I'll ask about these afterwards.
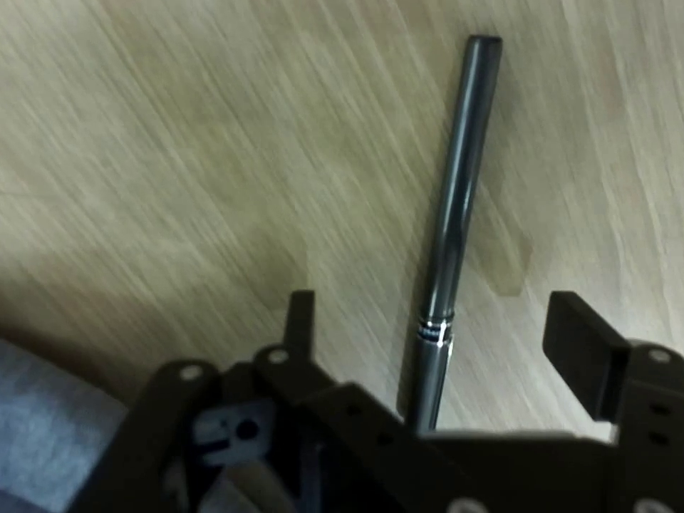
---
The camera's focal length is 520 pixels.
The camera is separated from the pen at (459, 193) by 15.0cm.
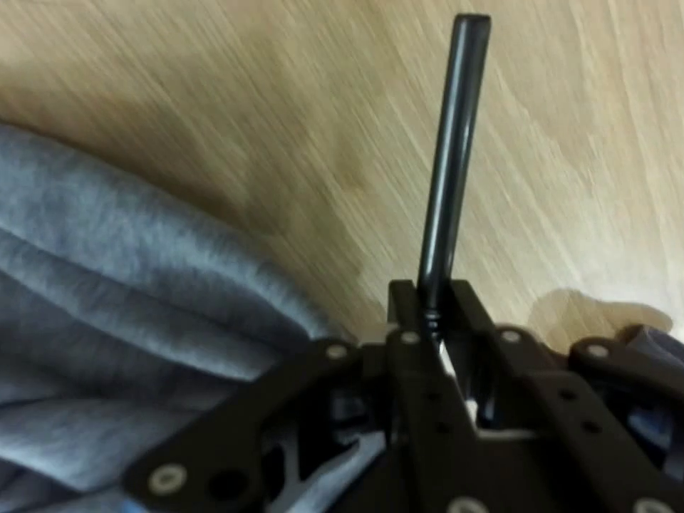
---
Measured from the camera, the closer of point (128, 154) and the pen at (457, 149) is the pen at (457, 149).
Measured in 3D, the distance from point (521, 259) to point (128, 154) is 17.0cm.
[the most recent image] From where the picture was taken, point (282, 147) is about 20.2cm away.
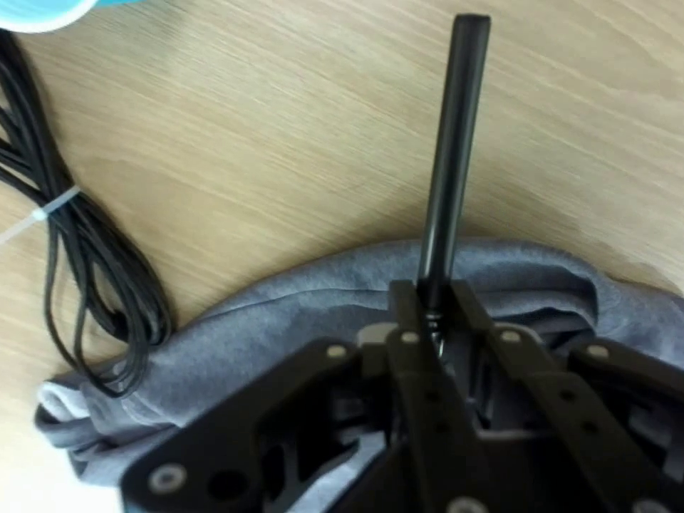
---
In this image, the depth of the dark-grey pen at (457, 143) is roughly 14.9cm.
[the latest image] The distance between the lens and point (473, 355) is 13.7cm.
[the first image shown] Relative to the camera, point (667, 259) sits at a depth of 17.2cm.
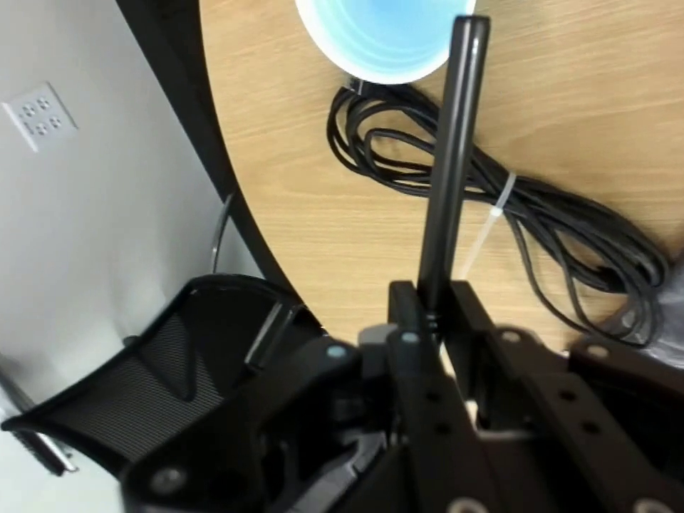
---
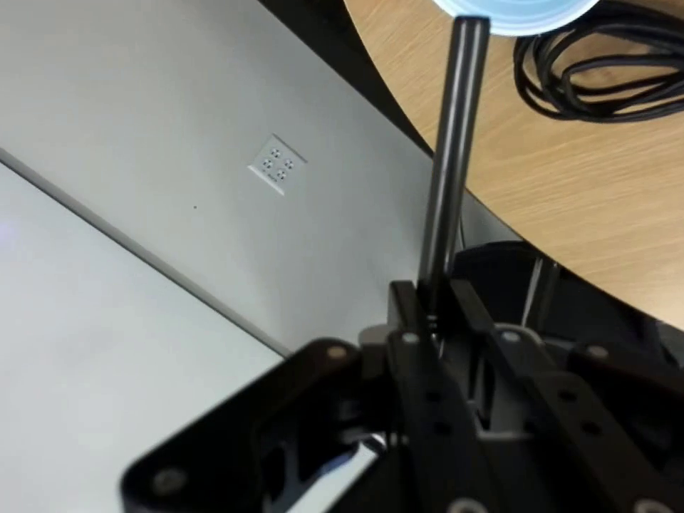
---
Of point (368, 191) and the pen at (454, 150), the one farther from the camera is point (368, 191).
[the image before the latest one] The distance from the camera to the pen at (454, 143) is 14.9cm.
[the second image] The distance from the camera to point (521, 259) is 23.4cm.
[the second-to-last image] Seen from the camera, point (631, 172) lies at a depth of 36.1cm.
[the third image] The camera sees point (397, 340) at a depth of 12.7cm.
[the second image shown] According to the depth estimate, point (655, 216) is 22.9cm from the camera.
